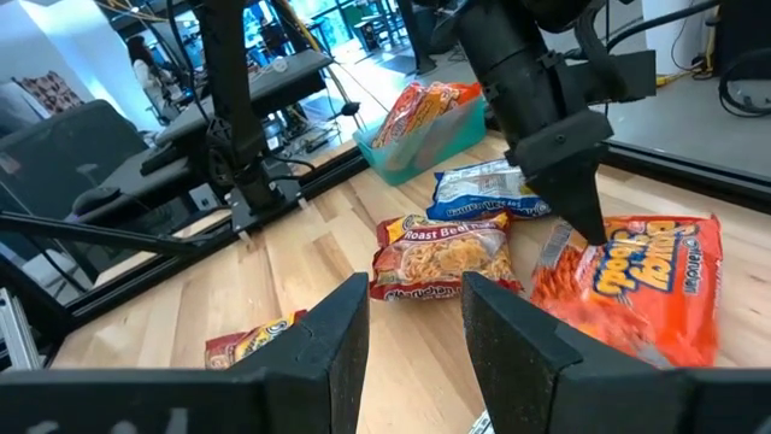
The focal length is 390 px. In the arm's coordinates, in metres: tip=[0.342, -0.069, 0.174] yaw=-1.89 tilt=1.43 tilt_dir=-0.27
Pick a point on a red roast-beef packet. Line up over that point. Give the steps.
Red roast-beef packet: at (448, 252)
Spot straight below the gripper: below the image
Gap right in the image: about -0.001 m
Gap up in the image: about 0.194 m
Image right, in the arm's axes = (cos(yaw), sin(yaw)) = (cos(-1.89), sin(-1.89)) = (-0.314, -0.949)
Image up, in the arm's axes = (-sin(yaw), cos(yaw)) = (0.949, -0.314)
Move = gap right * image right + gap up * image up = -0.001 * (-0.314, -0.949) + 0.194 * (0.949, -0.314) = (0.184, -0.060) m
Target = tip + move = (0.342, -0.069) + (0.184, -0.060) = (0.526, -0.129) m
Distance to move = sqrt(0.184^2 + (-0.060)^2) = 0.194 m
Lined up already (within 0.02 m)? 0.194 >= 0.02, so no
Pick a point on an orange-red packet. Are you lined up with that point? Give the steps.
Orange-red packet: at (652, 283)
Spot straight below the gripper: below the image
Gap right in the image: about 0.117 m
Gap up in the image: about 0.110 m
Image right, in the arm's axes = (cos(yaw), sin(yaw)) = (cos(-1.89), sin(-1.89)) = (-0.314, -0.949)
Image up, in the arm's axes = (-sin(yaw), cos(yaw)) = (0.949, -0.314)
Move = gap right * image right + gap up * image up = 0.117 * (-0.314, -0.949) + 0.110 * (0.949, -0.314) = (0.068, -0.146) m
Target = tip + move = (0.342, -0.069) + (0.068, -0.146) = (0.410, -0.215) m
Distance to move = sqrt(0.068^2 + (-0.146)^2) = 0.161 m
Lined up (within 0.02 m)? 0.161 >= 0.02, so no
